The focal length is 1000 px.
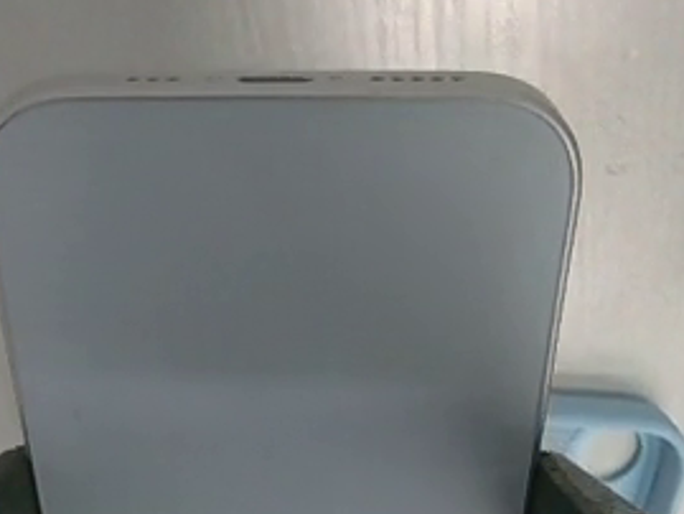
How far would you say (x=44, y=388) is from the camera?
127 mm

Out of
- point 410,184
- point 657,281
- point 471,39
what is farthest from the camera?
point 657,281

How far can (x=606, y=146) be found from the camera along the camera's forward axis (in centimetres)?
21.1

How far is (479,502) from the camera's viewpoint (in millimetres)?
137

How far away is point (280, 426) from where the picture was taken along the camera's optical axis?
0.130m

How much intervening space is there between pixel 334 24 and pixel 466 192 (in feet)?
0.283

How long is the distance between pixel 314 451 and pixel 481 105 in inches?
2.00

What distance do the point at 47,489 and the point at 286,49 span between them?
9.7 centimetres

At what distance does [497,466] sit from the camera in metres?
0.134

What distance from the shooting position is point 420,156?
0.114m

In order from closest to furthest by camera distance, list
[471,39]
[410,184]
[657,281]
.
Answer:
1. [410,184]
2. [471,39]
3. [657,281]

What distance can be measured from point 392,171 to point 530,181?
0.016 metres

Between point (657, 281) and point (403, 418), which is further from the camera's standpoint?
point (657, 281)

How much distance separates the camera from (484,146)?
0.114 metres

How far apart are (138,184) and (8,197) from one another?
0.015m

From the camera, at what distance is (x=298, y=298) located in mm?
122

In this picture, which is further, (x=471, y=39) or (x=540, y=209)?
(x=471, y=39)

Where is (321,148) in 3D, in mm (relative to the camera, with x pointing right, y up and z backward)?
(-2, 12, -113)

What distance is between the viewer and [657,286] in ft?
0.740

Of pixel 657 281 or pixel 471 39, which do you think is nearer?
pixel 471 39

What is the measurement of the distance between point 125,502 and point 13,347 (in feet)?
0.092

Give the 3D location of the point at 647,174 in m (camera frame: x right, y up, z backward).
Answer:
(0.064, 0.017, -0.215)

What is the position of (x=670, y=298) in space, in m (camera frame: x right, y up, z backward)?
(0.074, -0.010, -0.227)
